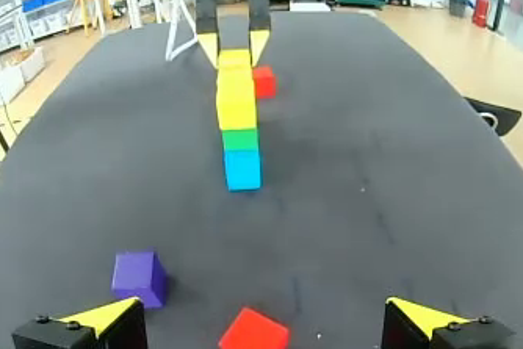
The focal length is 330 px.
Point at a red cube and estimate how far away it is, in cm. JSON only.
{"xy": [254, 343], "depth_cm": 17.2}
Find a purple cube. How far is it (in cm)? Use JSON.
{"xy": [138, 276], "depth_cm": 20.2}
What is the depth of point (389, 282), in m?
0.23
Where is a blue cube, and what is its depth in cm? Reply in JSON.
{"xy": [243, 174], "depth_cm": 29.1}
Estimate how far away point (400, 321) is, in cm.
9.0
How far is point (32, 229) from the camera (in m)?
0.27
